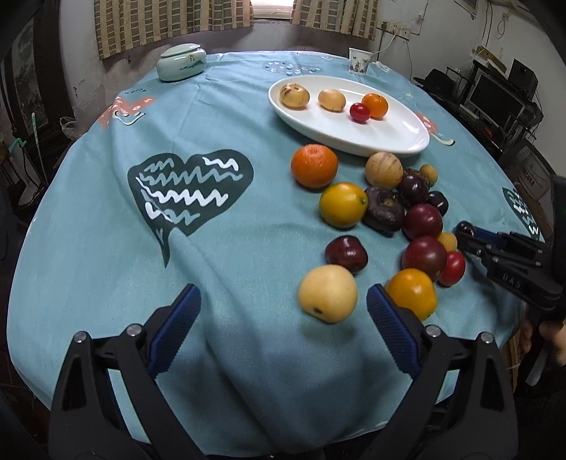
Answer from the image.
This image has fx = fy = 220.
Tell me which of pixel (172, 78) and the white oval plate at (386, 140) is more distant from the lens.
Pixel (172, 78).
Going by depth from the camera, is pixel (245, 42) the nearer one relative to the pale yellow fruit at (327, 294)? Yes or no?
No.
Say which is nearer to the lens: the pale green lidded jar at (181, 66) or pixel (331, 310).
Pixel (331, 310).
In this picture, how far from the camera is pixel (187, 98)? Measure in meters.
Around 0.332 meters.
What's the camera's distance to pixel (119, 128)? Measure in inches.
Around 9.8 inches.
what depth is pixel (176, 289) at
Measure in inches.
Around 5.6 inches.
